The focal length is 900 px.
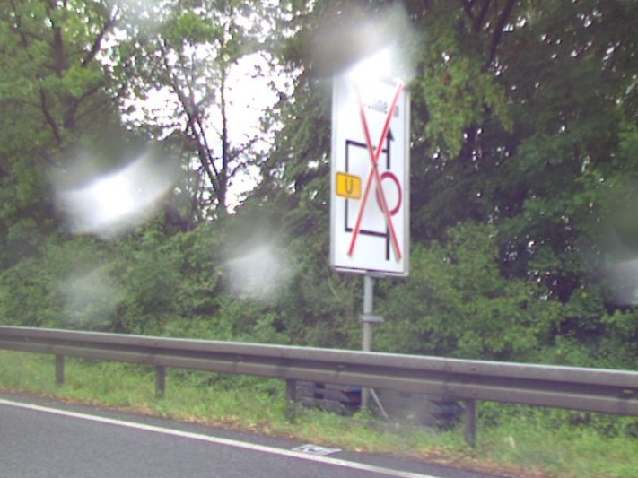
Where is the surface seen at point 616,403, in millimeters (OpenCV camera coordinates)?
(2081, 1118, 6239)

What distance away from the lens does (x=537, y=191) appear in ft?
34.1

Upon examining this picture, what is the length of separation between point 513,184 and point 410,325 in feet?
7.24

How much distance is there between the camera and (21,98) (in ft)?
50.6

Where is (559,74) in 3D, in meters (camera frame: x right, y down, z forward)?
(3.09, -2.05, 11.57)

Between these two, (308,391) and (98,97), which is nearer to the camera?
(308,391)

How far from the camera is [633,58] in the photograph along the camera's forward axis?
412 inches

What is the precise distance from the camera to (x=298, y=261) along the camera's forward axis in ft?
44.4

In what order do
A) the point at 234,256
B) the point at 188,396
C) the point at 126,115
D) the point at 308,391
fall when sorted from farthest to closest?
the point at 126,115, the point at 234,256, the point at 188,396, the point at 308,391

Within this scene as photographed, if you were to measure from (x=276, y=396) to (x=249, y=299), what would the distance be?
2.13 metres

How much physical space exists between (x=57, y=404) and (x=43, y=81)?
9.17 m

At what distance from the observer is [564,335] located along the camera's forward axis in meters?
10.7

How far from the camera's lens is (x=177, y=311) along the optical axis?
44.5 ft

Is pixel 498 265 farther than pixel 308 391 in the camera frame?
Yes

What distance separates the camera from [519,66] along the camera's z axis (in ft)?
38.7

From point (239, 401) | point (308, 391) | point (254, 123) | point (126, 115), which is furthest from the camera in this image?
point (254, 123)

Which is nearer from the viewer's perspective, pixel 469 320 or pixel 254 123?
pixel 469 320

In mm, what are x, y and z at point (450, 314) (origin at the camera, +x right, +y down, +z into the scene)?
(1357, 763, 9265)

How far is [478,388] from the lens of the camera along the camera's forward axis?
7.04 metres

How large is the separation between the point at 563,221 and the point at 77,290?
25.5ft

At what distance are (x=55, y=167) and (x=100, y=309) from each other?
690 cm

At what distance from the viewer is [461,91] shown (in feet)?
32.3

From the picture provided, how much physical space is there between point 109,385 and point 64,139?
9736 mm
